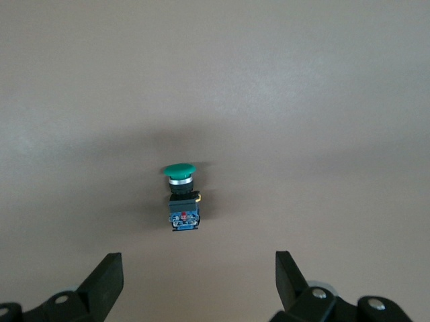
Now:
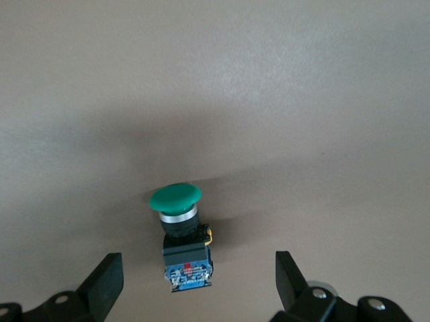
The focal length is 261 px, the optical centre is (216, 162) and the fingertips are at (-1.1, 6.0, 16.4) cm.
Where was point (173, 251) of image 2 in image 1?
[175, 203]
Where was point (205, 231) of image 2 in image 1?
[196, 194]
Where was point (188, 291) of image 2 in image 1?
[183, 231]
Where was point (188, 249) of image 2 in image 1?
[185, 203]
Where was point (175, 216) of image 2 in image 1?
[178, 180]
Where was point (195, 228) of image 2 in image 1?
[190, 190]
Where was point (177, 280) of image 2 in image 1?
[176, 223]
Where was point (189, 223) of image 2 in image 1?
[186, 185]
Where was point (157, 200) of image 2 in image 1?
[167, 170]
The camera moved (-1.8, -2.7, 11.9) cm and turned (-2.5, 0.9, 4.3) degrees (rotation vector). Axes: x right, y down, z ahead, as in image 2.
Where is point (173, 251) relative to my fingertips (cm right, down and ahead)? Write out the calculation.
Match in image 1: (175, 203)
Lens distortion: small
Corrected for the turn = (175, 203) rotated by (2.5, -0.9, -4.3) degrees = (174, 195)
Parallax in y = 195 − 251 = -56 px
Pixels from centre = 195 − 162 = 33 px
Depth = (focal length × move down − pixels from centre × move ahead) / parallax = (261 × (-2.7) − 33 × 11.9) / (-56) = (-704.7 − 392.7) / (-56) = -1097.4 / (-56) = 19.6 cm
Right of the camera = (x − centre x) × depth / focal length = (173 − 216) × 19.6 / 261 = -3.2 cm
Down from the camera = (y − centre y) × depth / focal length = (251 − 162) × 19.6 / 261 = 6.7 cm
From the fingertips = (right, down, depth) − fingertips = (-3.2, 6.7, 19.6) − (-1.1, 6.0, 16.4) = (-2.1, 0.7, 3.2) cm
If I closed now, would that point be between the fingertips? no
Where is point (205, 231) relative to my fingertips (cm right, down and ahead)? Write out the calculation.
Match in image 1: (196, 194)
Lens distortion: small
Corrected for the turn = (196, 194) rotated by (2.5, -0.9, -4.3) degrees = (194, 184)
Parallax in y = 184 − 231 = -47 px
Pixels from centre = 184 − 162 = 22 px
Depth = (focal length × move down − pixels from centre × move ahead) / parallax = (261 × (-2.7) − 22 × 11.9) / (-47) = (-704.7 − 261.8) / (-47) = -966.5 / (-47) = 20.6 cm
Right of the camera = (x − centre x) × depth / focal length = (205 − 216) × 20.6 / 261 = -0.9 cm
Down from the camera = (y − centre y) × depth / focal length = (231 − 162) × 20.6 / 261 = 5.4 cm
From the fingertips = (right, down, depth) − fingertips = (-0.9, 5.4, 20.6) − (-1.1, 6.0, 16.4) = (0.2, -0.6, 4.2) cm
If I closed now, would that point be between the fingertips? no
